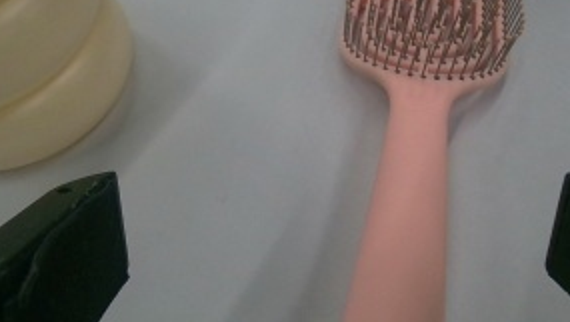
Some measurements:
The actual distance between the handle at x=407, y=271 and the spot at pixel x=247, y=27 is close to 14.1 cm.
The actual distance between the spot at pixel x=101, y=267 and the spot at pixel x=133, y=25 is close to 16.5 cm.
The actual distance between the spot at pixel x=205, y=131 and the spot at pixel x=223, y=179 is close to 2.5 cm.
